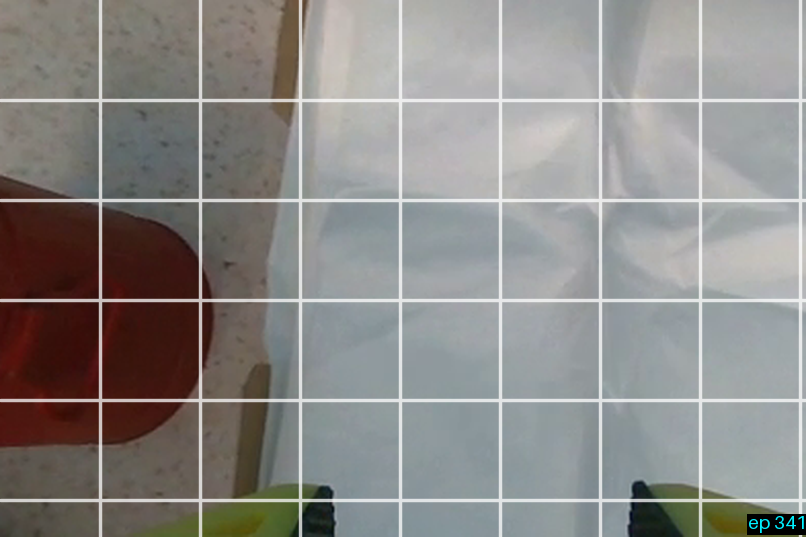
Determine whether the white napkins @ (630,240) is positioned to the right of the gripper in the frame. yes
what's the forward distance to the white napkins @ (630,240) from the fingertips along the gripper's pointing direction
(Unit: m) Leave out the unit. 0.137
